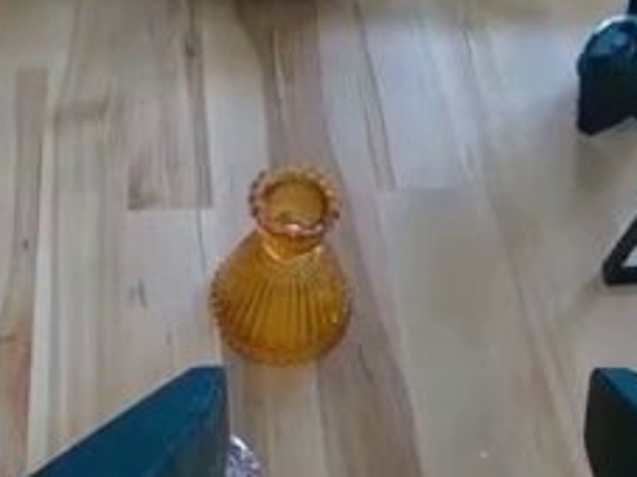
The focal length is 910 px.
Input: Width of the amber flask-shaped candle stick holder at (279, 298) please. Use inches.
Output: ~2.2 inches
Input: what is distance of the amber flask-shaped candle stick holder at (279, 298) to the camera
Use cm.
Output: ~41.9 centimeters
